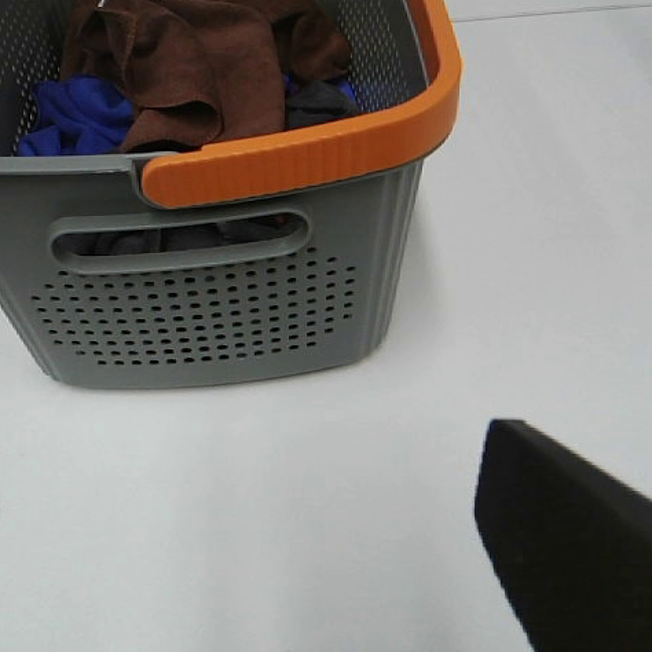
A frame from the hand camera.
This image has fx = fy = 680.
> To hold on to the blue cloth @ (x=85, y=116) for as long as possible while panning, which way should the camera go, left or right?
left
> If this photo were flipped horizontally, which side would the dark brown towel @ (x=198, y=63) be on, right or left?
right
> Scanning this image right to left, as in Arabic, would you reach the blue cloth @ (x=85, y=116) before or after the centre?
after
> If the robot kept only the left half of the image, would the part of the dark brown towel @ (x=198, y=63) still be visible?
yes
